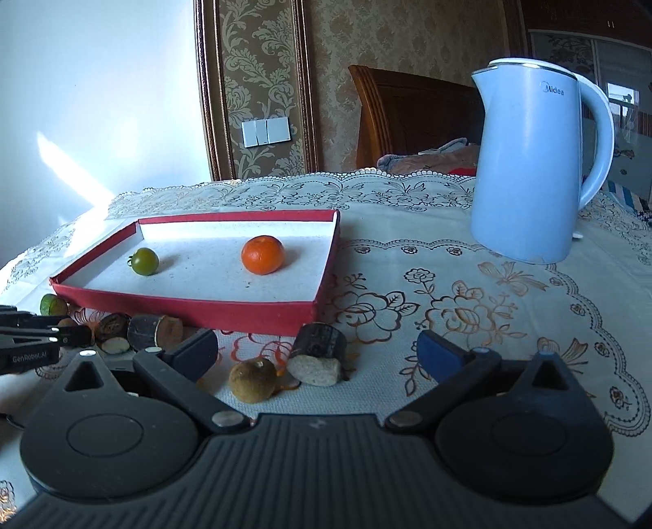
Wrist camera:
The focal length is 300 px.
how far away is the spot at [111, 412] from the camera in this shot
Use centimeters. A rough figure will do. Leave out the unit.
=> 5
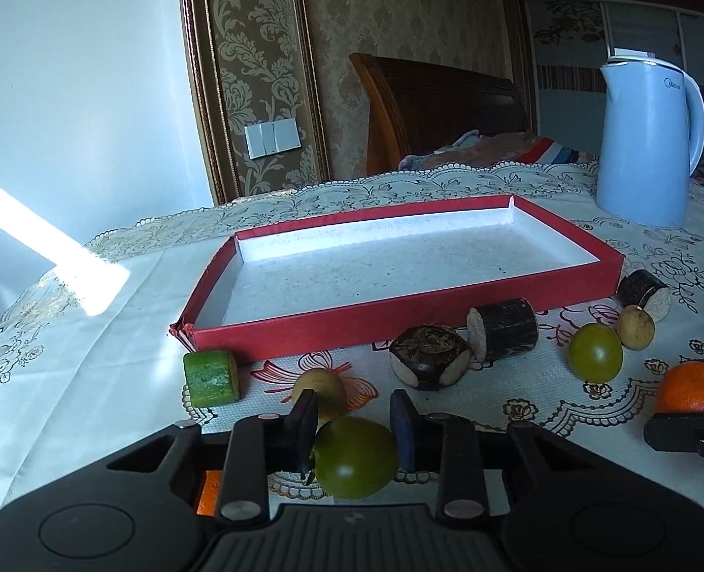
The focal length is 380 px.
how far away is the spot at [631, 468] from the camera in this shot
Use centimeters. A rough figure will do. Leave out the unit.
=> 13
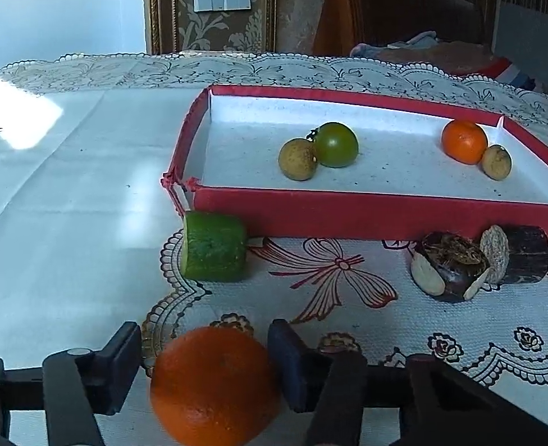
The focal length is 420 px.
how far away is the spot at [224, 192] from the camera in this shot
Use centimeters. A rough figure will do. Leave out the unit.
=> 21
